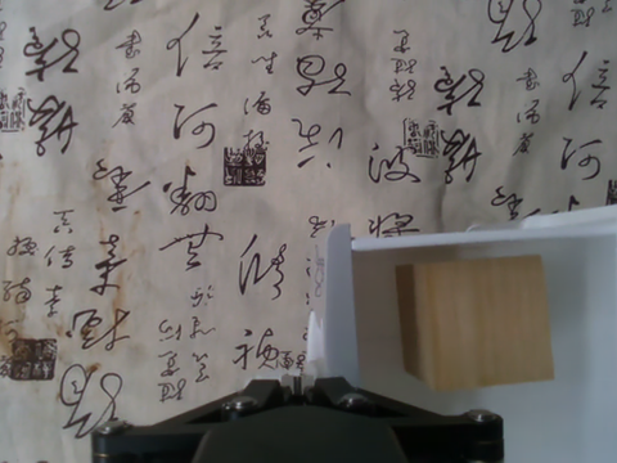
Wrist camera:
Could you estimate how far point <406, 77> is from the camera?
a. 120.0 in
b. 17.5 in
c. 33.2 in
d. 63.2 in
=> b
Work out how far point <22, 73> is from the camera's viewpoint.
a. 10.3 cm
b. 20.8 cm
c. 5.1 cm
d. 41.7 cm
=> d
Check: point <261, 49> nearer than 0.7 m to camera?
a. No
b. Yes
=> b
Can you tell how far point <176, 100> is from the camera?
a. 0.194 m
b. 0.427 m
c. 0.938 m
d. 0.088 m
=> b
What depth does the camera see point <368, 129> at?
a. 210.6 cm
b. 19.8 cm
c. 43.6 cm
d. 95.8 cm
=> c
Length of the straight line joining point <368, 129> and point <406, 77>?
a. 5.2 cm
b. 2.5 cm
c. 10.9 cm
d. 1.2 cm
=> a
